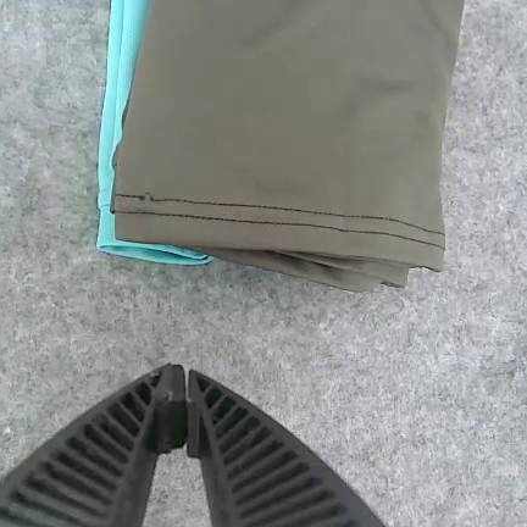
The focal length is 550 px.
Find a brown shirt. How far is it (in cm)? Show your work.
Location: (287, 111)
Edges: (102, 122), (441, 148)
Size in the image = sqrt((441 - 102)^2 + (148 - 122)^2) = 340 px
Physical size ≈ 16.0 cm
Depth = focal length * physical size / size in the image = 550 * 16.0 / 340 = 25.9 cm
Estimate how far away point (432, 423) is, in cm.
29.4
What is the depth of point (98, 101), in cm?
26.3
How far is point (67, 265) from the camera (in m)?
0.254
